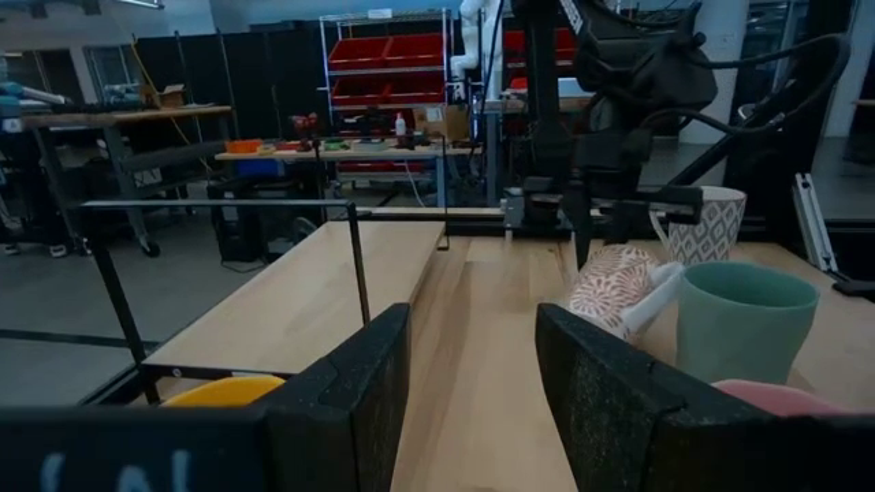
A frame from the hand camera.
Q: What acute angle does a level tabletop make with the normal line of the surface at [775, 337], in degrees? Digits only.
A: 9
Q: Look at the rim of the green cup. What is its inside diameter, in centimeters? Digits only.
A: 8.2
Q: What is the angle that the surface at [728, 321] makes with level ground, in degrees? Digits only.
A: 81
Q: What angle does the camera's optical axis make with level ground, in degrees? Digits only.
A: 20
